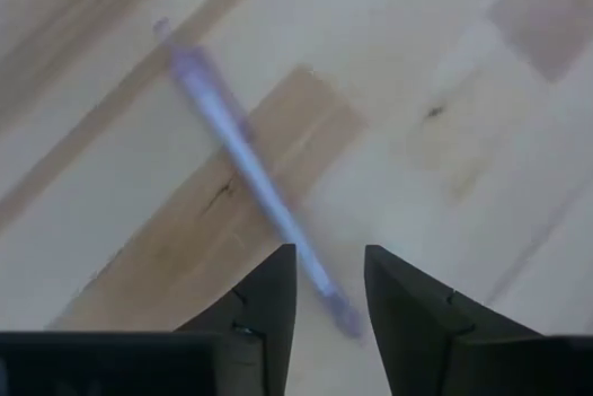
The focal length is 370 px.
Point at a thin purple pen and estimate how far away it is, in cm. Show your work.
Location: (239, 148)
Edge pixels: (161, 21), (361, 333)
Size in the image = sqrt((361 - 161)^2 + (333 - 21)^2) = 371 px
Real size: about 15.0 cm
Distance from the camera = focal length * real size / size in the image = 370 * 15.0 / 371 = 15.0 cm
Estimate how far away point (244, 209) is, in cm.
14.7
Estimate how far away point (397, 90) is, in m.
0.16
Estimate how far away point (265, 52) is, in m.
0.15
